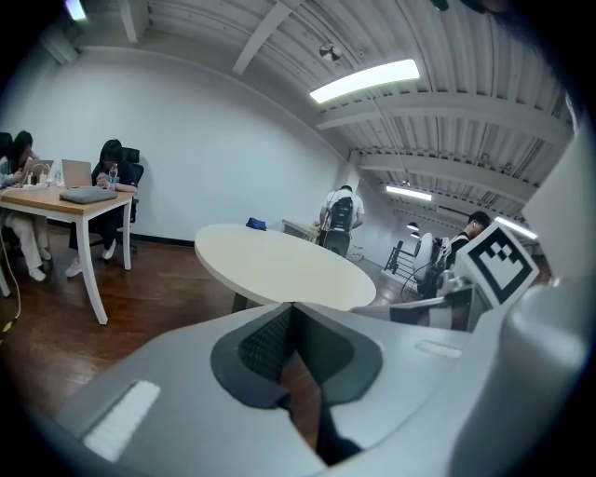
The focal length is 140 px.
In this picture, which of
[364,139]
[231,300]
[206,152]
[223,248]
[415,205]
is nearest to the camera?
[223,248]

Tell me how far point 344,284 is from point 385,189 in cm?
431.1

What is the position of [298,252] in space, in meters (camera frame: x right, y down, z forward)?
(0.018, 0.079, 0.772)

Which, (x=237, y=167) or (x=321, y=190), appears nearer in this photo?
(x=237, y=167)

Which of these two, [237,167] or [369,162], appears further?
[369,162]

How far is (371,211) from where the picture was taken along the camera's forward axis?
12.772ft

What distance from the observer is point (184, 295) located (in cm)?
95.0

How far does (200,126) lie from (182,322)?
2.034 metres

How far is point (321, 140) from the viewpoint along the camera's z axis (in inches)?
87.56

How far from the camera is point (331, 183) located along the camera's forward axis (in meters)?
2.781

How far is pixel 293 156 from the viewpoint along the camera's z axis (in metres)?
2.106

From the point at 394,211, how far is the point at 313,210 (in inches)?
135.82

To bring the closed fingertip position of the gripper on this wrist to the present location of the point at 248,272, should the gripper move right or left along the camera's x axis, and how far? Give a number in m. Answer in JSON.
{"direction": "left", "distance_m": 0.146}

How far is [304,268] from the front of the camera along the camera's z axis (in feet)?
1.865

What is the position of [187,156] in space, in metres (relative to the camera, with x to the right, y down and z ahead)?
(-1.291, -0.984, 1.300)

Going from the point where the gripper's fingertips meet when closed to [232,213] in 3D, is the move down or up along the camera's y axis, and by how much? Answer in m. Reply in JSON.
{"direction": "up", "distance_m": 0.399}

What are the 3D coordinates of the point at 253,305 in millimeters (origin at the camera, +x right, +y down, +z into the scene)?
(-366, 596, 1144)

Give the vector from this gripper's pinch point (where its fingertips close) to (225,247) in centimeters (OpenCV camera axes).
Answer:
(-27.2, -1.7, 39.3)

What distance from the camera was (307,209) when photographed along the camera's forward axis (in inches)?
104.55

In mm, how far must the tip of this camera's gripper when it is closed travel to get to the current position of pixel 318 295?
308

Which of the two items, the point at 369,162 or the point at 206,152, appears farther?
the point at 369,162

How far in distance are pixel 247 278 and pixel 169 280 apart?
48.72 inches

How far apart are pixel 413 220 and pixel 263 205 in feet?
15.459

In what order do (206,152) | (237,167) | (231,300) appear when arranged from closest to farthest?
(231,300) < (206,152) < (237,167)

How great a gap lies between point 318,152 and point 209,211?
2.109 metres

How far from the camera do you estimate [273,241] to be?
2.672ft

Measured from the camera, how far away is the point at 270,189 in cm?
210.3
